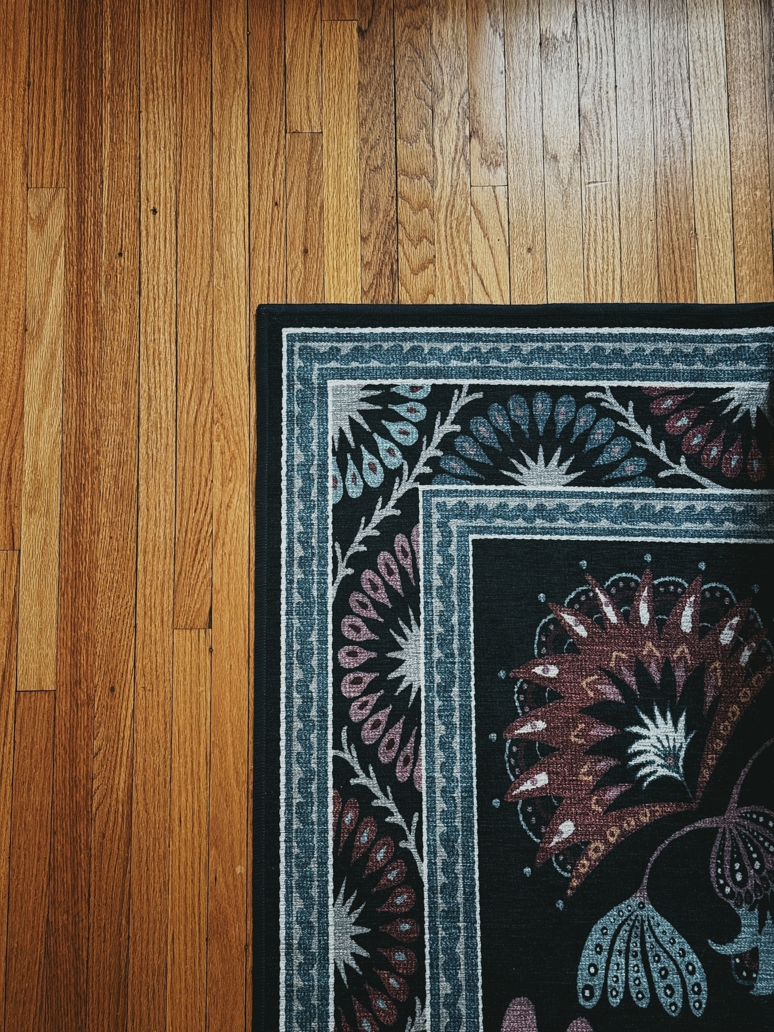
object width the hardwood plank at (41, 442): 0.05 metres
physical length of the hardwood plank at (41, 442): 0.77 metres
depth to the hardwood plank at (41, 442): 1.47 metres
